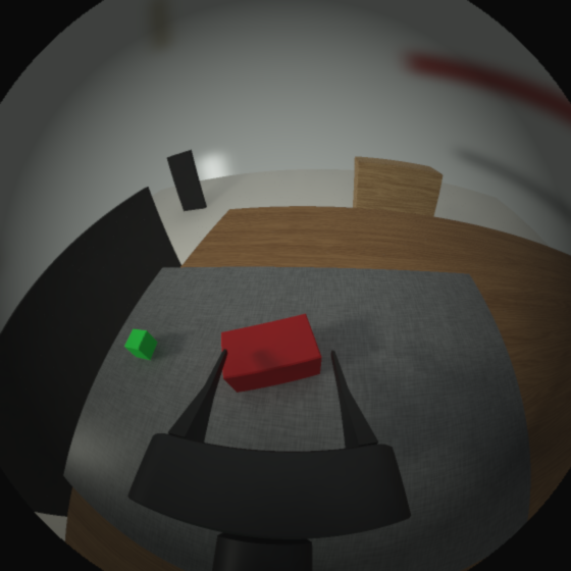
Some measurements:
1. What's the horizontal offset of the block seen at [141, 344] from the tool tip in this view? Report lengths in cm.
Left by 17.5 cm.
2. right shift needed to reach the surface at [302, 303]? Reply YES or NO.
YES.
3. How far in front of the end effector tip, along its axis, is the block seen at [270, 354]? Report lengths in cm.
0.8 cm.
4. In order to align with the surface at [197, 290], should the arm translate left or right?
Left.
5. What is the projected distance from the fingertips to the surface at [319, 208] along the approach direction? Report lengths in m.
0.392 m.
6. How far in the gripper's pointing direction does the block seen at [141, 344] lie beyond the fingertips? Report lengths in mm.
30 mm.
